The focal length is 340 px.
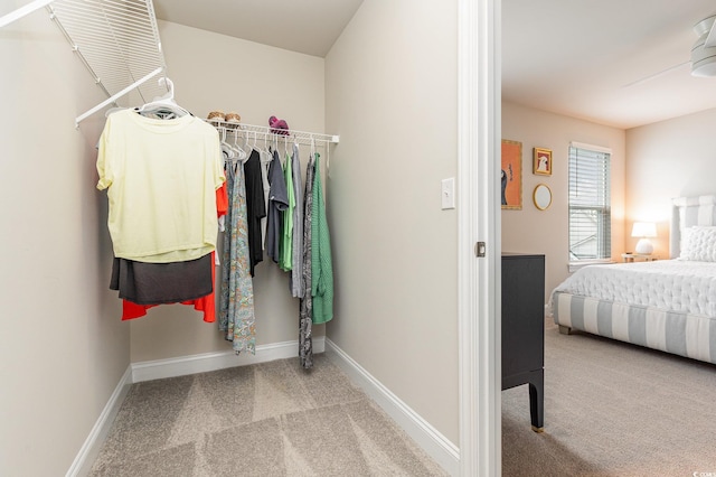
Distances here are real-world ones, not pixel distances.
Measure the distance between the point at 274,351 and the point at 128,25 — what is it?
2.20m

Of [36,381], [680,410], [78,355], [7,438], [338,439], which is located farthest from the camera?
[680,410]

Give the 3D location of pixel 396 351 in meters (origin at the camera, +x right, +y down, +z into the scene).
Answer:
(0.20, 0.59, 1.80)

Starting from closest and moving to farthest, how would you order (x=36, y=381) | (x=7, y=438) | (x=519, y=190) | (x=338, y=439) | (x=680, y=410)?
(x=7, y=438) < (x=36, y=381) < (x=338, y=439) < (x=680, y=410) < (x=519, y=190)

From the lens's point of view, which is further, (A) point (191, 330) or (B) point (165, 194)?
(A) point (191, 330)

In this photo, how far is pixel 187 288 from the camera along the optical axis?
154 cm

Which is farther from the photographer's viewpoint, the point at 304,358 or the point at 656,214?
the point at 656,214

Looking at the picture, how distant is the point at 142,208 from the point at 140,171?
0.51 feet

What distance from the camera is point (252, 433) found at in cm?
167

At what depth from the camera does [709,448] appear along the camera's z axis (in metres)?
1.58

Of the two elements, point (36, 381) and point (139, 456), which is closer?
point (36, 381)

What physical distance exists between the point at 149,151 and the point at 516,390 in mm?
2434

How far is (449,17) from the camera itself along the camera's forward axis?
138 centimetres

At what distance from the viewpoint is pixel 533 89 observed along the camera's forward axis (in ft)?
11.9

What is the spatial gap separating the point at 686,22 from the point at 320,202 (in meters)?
2.95

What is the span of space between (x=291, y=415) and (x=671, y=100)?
5.15 meters

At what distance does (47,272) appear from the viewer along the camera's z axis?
44.6 inches

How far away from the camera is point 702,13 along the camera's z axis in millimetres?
2391

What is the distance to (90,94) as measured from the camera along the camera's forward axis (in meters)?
1.61

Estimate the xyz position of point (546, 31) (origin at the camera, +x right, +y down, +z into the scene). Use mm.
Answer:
(1426, -1562, 2598)

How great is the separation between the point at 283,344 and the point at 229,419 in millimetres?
887

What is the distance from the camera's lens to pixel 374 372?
2025 mm

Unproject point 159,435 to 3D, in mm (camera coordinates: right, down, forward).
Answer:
(-964, 953, 1667)
